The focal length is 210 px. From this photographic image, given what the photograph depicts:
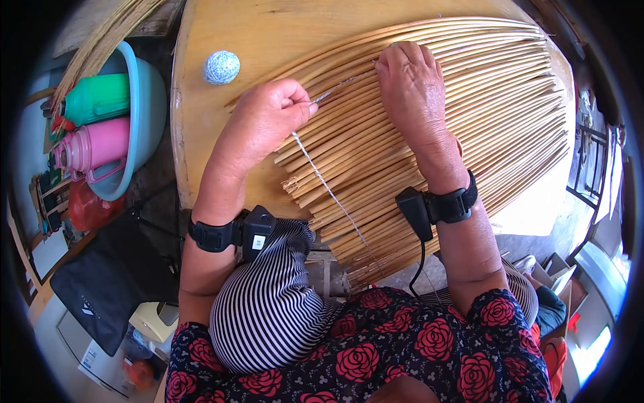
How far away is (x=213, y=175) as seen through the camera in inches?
6.53

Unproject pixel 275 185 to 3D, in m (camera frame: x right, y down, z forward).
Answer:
(-0.067, -0.035, 0.292)

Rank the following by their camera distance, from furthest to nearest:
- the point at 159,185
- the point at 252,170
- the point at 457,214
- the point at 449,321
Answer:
the point at 159,185 > the point at 252,170 > the point at 457,214 > the point at 449,321

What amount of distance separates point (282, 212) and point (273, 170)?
0.066 meters

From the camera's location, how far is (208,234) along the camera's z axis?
0.629 ft

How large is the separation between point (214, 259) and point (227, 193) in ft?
0.287

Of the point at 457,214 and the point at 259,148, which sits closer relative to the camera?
the point at 259,148

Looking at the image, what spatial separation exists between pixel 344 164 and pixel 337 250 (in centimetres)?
12.5

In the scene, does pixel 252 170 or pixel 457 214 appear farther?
pixel 252 170

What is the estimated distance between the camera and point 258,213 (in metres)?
0.216

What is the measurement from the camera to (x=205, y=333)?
16.7 cm

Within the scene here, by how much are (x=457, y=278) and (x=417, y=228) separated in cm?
10.0

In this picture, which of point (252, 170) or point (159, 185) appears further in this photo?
point (159, 185)

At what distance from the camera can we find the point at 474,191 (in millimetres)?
193

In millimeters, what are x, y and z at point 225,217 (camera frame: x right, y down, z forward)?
(-98, 8, 195)

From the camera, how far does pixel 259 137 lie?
6.62 inches

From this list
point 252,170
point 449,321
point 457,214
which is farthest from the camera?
point 252,170

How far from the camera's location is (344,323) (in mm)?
261

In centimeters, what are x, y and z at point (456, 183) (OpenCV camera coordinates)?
(14.5, -2.8, 18.8)

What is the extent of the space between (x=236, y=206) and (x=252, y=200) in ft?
0.305

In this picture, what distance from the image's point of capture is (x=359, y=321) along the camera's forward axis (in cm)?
25.7

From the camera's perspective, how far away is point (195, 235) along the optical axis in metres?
0.191

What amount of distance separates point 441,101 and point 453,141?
0.153 feet
